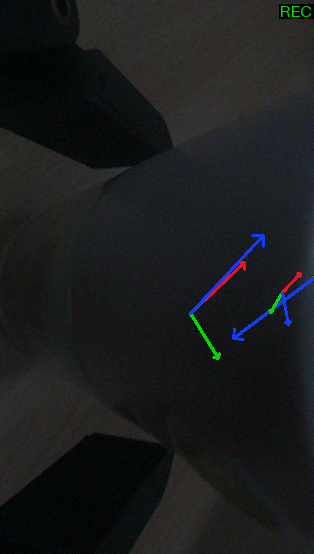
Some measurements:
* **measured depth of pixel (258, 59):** 0.208m
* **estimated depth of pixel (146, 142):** 0.079m
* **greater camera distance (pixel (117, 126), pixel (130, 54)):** Pixel (130, 54)
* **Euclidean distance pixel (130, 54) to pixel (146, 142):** 0.109m
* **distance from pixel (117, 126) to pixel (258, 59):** 0.177m
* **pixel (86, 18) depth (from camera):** 0.153m
